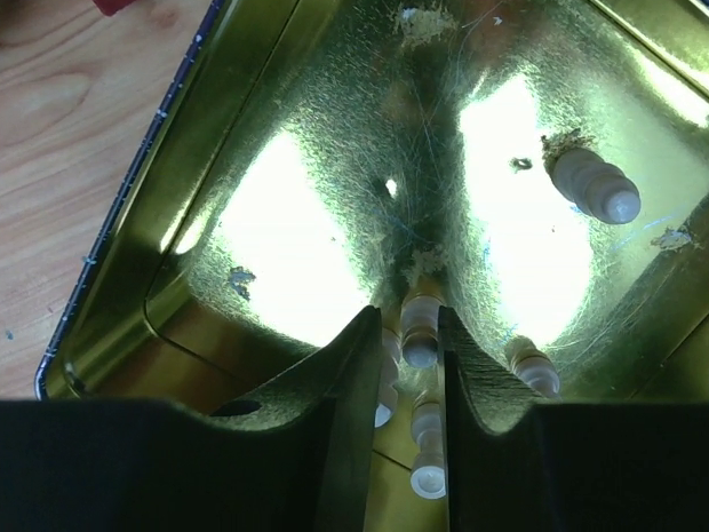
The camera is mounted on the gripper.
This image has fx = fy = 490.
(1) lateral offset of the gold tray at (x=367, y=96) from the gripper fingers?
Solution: Left: 0.5 inches.
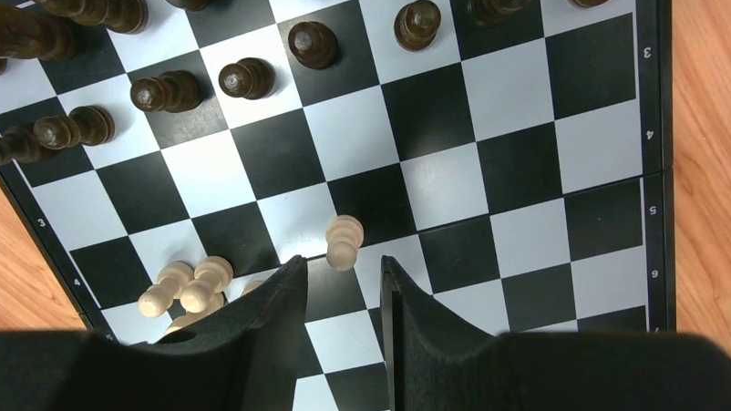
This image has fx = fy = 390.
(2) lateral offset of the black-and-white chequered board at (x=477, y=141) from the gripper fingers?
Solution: Right: 2.1 inches.
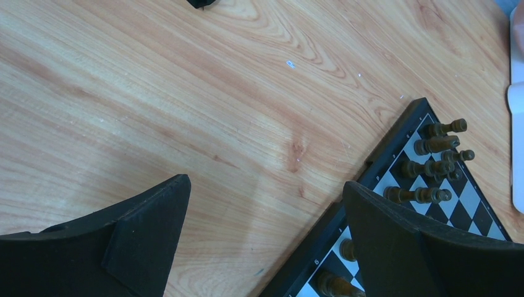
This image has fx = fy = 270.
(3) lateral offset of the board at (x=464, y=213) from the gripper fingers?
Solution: Right: 8.6 inches.
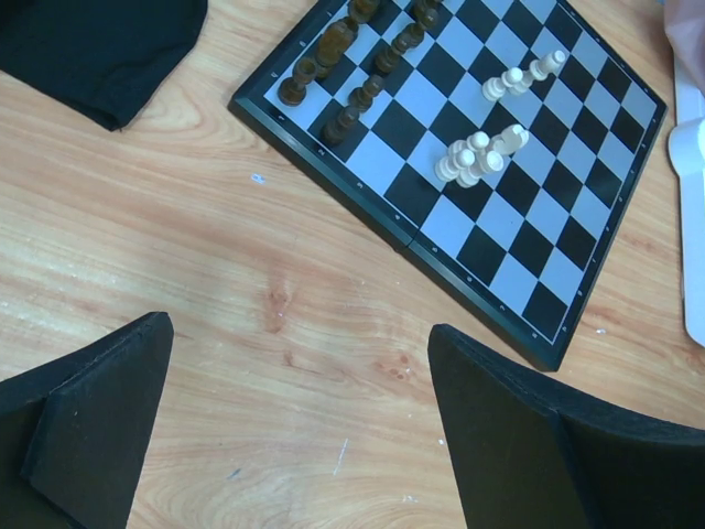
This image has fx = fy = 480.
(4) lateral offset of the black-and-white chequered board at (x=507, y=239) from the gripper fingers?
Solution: Right: 5.6 inches.
